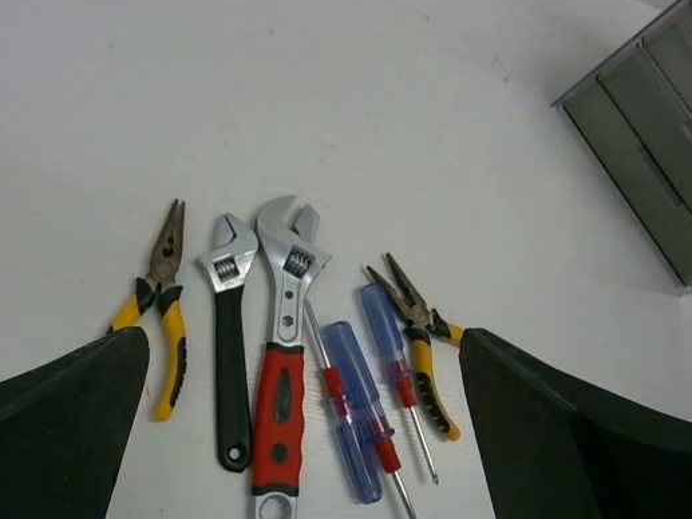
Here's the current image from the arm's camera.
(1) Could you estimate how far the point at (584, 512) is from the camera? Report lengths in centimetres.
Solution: 8.1 centimetres.
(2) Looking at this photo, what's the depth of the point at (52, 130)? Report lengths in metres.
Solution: It's about 0.384 metres away.
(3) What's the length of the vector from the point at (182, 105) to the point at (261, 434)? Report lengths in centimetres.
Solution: I get 27.0 centimetres.
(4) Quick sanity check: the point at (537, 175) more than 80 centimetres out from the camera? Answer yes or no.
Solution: no
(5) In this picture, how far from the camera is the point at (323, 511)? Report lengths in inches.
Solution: It's 14.4 inches away.
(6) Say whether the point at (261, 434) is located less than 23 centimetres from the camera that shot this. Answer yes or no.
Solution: no
